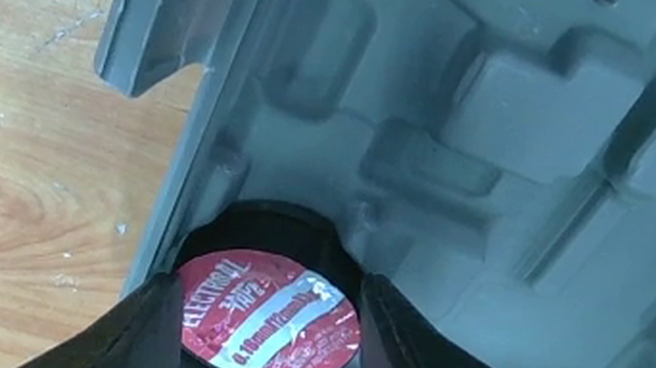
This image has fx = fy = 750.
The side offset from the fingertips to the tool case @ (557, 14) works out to 0.05 m right.
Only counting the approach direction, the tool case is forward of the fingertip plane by 0.02 m.
